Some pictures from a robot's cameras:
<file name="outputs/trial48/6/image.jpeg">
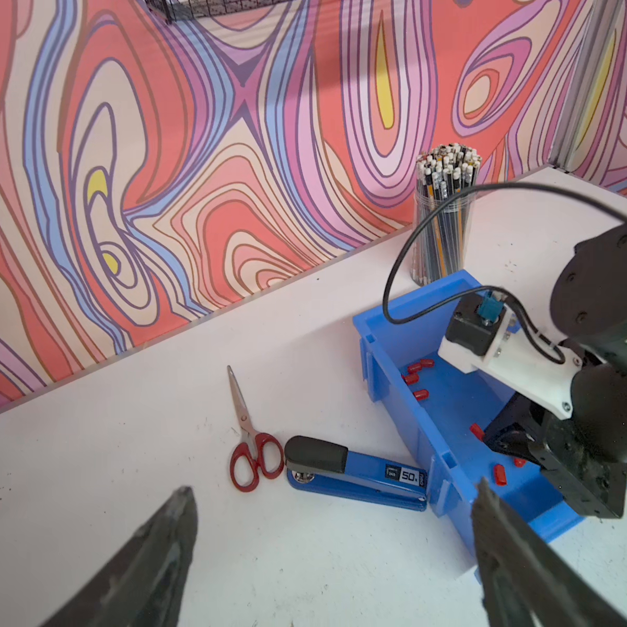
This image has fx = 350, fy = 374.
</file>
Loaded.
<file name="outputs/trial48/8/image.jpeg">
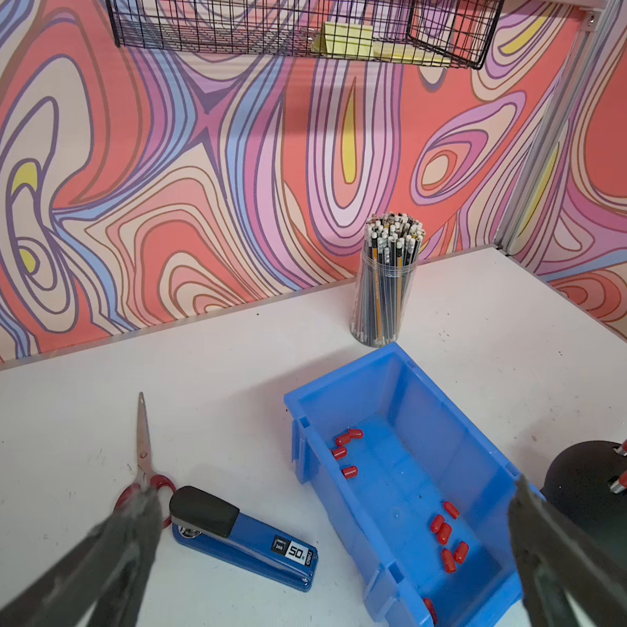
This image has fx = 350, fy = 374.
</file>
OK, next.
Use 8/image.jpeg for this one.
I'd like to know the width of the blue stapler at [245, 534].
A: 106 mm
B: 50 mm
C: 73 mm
B
